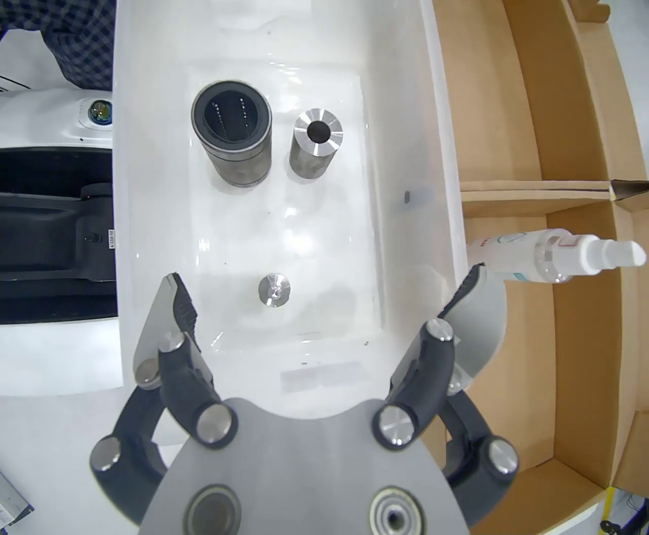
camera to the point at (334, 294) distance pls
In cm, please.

23.1

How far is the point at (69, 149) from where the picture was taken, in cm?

38.7

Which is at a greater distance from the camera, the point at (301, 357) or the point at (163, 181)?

point at (301, 357)

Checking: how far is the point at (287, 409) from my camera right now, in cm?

21.7

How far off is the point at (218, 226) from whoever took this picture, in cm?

21.3

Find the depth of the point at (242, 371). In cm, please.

21.4

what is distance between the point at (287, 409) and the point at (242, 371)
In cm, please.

5.4

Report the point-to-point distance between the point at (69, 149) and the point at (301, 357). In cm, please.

52.3

